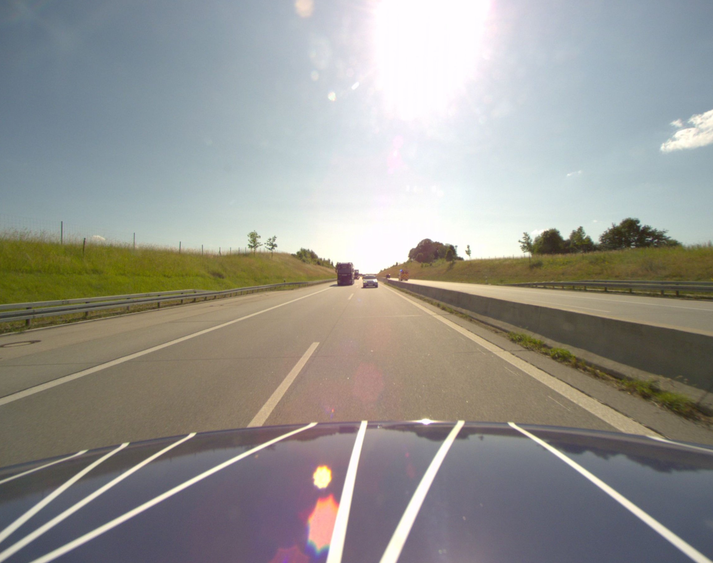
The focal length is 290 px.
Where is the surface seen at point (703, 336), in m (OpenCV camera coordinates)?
(8.99, 1.41, 7.15)

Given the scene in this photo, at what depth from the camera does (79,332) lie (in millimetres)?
10203

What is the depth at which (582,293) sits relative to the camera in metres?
20.8

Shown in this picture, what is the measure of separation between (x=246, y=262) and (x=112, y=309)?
26.7 metres

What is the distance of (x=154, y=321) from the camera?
12.3m

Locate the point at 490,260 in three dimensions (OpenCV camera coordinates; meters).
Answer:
(31.52, -5.00, 66.36)

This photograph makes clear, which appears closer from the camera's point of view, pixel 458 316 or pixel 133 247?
pixel 458 316

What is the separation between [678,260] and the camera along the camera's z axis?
20578 millimetres

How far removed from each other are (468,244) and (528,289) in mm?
49124

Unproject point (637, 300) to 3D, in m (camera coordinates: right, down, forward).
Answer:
(15.37, 1.03, 15.21)

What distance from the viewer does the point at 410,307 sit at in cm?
1398

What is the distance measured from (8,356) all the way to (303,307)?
9929mm

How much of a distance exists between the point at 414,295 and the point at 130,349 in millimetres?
15974

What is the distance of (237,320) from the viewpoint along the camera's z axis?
11.7 m

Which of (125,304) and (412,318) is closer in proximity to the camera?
(412,318)

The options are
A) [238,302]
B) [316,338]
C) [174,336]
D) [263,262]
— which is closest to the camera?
[316,338]

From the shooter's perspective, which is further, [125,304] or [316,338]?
[125,304]

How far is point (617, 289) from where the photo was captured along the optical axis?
70.1 ft

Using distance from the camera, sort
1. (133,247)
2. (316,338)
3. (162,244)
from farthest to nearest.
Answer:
(162,244)
(133,247)
(316,338)

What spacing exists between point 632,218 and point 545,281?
196ft

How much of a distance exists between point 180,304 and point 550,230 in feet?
263

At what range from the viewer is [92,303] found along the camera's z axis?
1214 centimetres

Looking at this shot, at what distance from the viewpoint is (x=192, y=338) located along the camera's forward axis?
27.1 feet
